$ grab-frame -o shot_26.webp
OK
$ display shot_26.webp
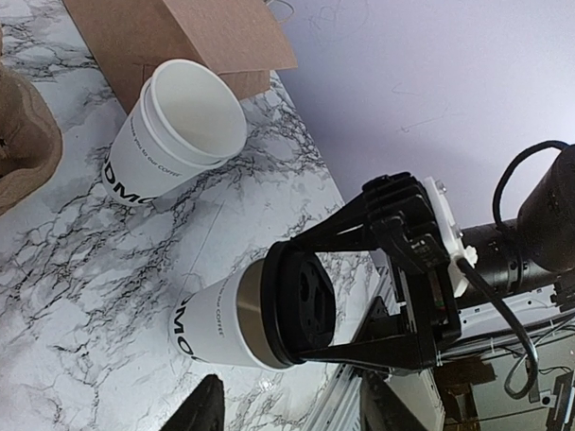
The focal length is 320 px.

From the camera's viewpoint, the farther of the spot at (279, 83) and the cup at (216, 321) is the spot at (279, 83).
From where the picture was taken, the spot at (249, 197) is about 427 mm away.
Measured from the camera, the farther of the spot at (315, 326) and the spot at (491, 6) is the spot at (491, 6).
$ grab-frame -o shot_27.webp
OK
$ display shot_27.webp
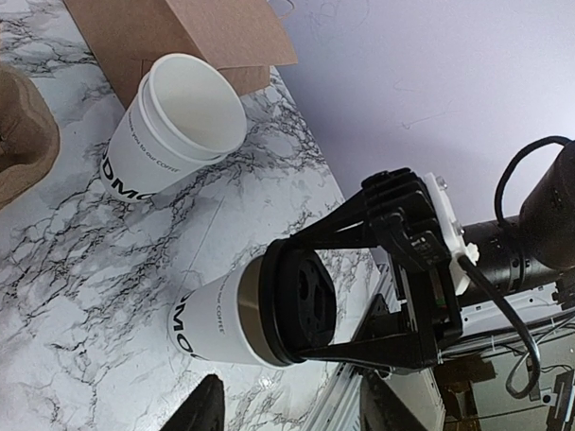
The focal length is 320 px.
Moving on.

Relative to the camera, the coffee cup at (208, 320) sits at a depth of 216 mm.
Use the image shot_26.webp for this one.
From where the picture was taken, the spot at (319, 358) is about 184 mm away.
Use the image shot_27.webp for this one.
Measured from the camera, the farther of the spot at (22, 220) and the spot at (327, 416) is the spot at (327, 416).
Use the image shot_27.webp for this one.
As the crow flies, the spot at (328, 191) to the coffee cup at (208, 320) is 443 mm.
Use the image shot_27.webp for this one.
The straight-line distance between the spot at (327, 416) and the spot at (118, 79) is 496 mm.
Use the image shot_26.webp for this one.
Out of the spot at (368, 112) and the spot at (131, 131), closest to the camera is the spot at (131, 131).
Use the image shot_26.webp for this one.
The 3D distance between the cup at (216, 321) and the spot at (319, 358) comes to 77 mm.
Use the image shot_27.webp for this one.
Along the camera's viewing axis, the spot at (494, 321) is 645 mm out.
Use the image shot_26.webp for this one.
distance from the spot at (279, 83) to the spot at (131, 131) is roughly 493 mm
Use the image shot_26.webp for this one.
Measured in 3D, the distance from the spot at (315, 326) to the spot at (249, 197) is 256 mm.
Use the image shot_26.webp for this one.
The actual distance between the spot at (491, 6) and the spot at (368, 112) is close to 366 mm.
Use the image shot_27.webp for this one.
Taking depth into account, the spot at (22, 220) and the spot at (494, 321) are 886 mm apart.
